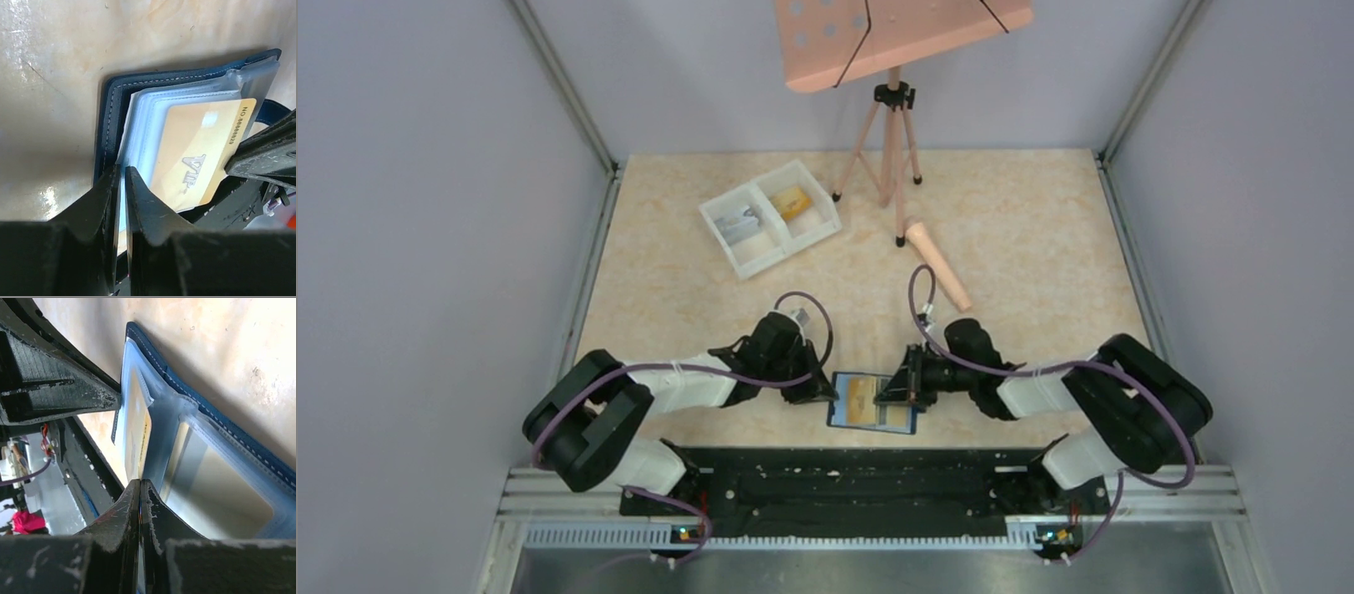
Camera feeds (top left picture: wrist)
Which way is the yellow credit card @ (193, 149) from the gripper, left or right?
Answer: right
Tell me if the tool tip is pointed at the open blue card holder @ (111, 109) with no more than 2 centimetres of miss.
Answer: no
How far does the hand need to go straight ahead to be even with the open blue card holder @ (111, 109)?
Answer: 0.4 inches
